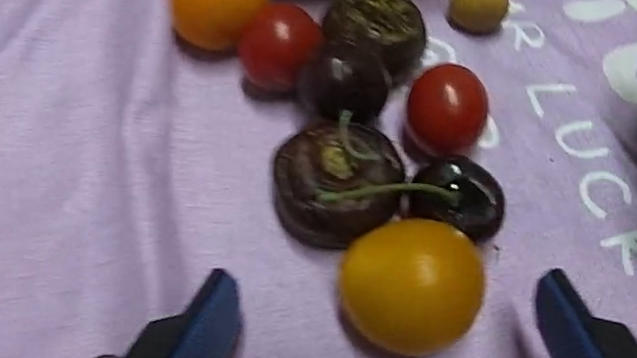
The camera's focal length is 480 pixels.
less depth (the yellow-orange fruit at [409, 286] vs the small tan fruit at [477, 5])	The yellow-orange fruit
gripper opening for the yellow-orange fruit at [409, 286]	0.037 m
the yellow-orange fruit at [409, 286] to the small tan fruit at [477, 5] dist	0.130 m
